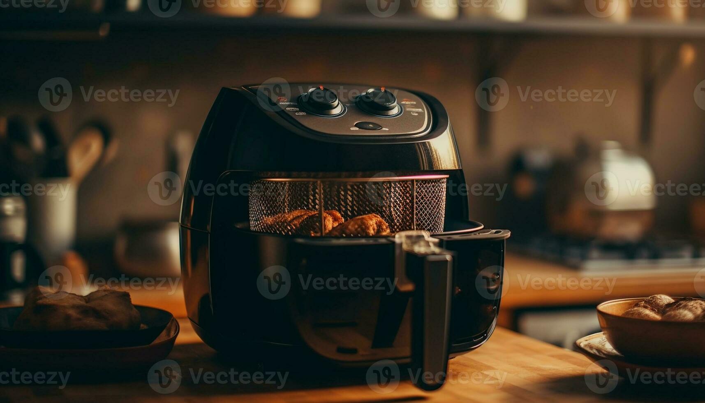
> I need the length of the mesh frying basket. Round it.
19 cm.
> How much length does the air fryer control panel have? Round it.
18 cm.
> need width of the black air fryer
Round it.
28 cm.
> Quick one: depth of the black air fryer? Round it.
103 cm.
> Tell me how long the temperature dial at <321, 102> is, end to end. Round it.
4 cm.
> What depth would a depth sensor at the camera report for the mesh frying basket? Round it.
106 cm.
